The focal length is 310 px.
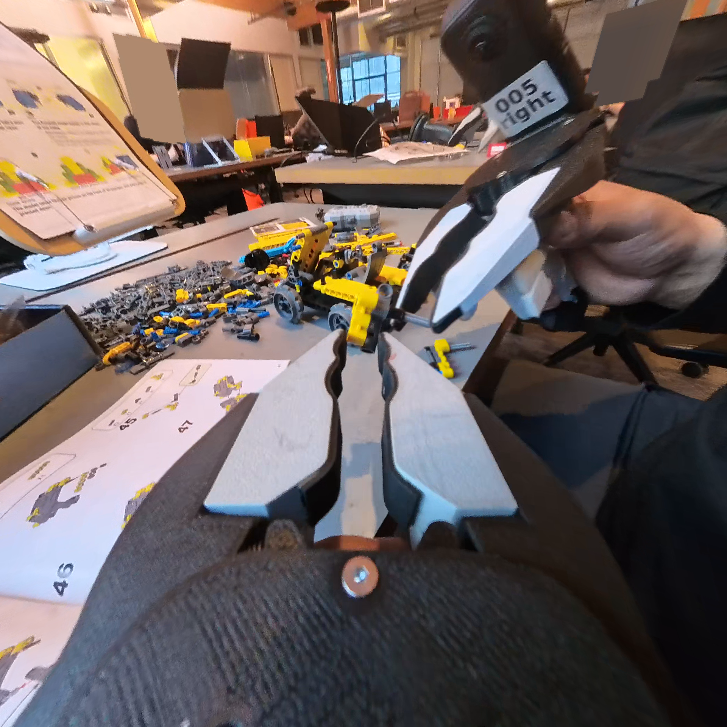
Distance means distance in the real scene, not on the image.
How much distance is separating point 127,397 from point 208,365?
63 mm

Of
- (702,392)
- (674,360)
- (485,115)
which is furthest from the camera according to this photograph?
(674,360)

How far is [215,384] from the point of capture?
0.252 metres

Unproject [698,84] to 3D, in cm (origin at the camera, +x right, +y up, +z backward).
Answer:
(79.3, 66.1, -72.3)

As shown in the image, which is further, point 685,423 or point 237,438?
point 685,423

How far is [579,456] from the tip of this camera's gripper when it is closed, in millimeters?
257

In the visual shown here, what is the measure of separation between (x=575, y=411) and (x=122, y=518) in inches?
14.93

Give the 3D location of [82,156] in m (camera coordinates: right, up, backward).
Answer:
(-0.439, 0.323, -0.477)

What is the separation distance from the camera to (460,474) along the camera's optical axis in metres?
0.071

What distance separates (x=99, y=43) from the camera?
434.9cm

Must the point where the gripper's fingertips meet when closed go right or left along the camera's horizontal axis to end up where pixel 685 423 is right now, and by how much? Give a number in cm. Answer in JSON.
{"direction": "right", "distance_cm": 20.9}

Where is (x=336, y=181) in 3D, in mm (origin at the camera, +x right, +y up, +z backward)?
(-69, 462, -772)

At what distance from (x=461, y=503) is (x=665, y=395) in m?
0.384

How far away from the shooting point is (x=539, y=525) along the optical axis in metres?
0.061

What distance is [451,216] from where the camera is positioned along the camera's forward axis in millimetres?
198

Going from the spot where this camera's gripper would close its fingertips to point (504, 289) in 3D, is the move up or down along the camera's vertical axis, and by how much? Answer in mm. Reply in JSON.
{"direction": "up", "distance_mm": 23}

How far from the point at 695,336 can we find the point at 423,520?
0.399 metres

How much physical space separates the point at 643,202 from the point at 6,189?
2.106 feet

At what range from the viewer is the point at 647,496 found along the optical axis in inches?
7.13

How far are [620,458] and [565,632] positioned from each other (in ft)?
0.996

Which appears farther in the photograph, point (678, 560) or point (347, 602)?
point (678, 560)

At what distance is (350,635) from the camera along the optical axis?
44 millimetres

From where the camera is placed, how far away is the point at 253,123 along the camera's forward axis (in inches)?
161.95

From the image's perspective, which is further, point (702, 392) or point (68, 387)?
point (702, 392)

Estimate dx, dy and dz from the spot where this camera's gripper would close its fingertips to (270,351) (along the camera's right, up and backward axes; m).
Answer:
(-0.086, -0.004, -0.132)

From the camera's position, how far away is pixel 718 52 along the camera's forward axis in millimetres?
798

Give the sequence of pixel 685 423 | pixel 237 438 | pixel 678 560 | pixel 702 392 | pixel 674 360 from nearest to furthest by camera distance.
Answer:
pixel 237 438, pixel 678 560, pixel 685 423, pixel 702 392, pixel 674 360
